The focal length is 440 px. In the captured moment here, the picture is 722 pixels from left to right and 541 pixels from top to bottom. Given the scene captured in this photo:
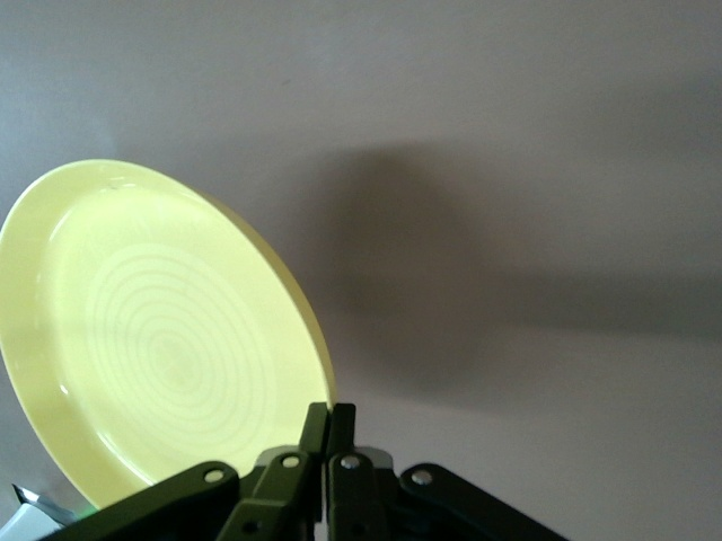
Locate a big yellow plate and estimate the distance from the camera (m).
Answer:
(158, 338), 0.211 m

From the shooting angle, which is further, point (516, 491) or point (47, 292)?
point (516, 491)

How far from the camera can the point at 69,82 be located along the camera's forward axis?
0.35 meters

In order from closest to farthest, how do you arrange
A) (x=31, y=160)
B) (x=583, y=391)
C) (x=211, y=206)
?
(x=211, y=206), (x=583, y=391), (x=31, y=160)

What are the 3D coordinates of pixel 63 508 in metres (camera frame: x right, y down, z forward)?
(-0.417, 0.329, 0.601)

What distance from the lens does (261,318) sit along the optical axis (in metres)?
0.18

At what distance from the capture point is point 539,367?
0.28 meters

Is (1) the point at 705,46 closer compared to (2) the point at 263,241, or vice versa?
(2) the point at 263,241

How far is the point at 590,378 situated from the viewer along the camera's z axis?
10.70 inches

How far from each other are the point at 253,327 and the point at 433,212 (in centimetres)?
13.8

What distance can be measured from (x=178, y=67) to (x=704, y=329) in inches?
14.35

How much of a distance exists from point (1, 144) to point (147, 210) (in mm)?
362

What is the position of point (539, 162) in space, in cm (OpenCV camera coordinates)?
(9.5, -5.9, 23.4)

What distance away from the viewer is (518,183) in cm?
24.2

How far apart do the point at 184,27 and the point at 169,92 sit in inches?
1.86

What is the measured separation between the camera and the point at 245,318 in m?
0.18

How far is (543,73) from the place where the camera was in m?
0.22

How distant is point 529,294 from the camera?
266 mm
